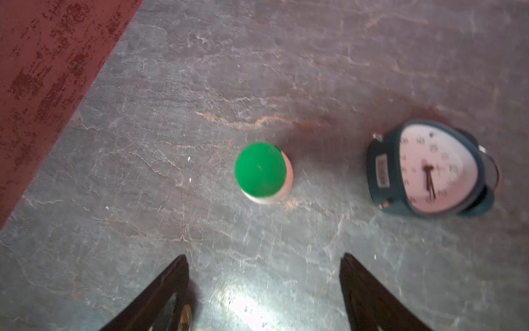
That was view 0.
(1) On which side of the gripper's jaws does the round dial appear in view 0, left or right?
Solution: right
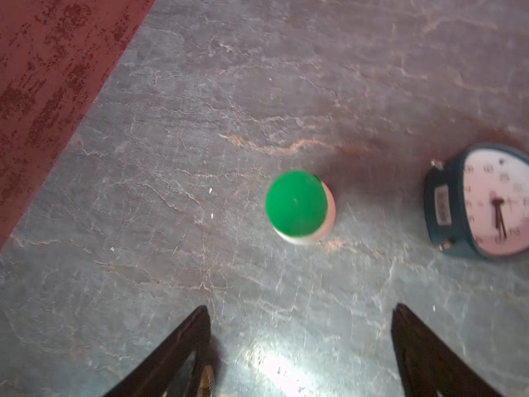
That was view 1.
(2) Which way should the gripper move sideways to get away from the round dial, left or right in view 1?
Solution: left
